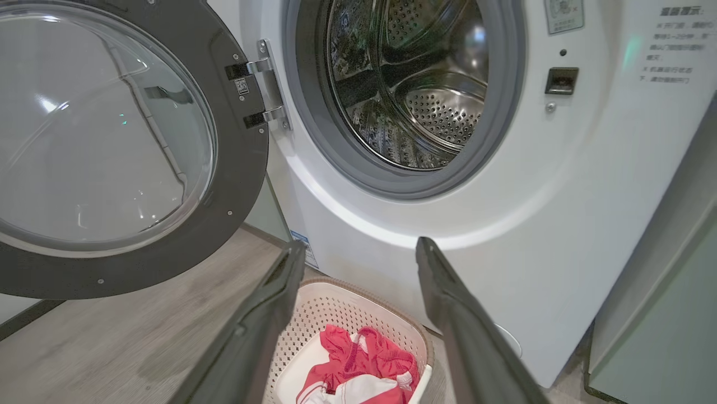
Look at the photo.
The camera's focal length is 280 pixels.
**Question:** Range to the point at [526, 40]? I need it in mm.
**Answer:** 233 mm

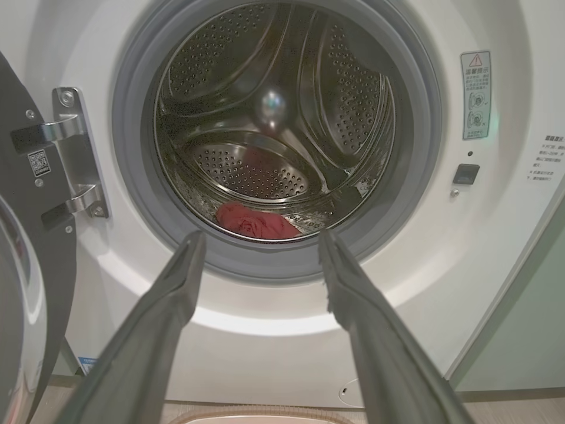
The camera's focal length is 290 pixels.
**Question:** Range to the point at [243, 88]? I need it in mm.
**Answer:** 614 mm

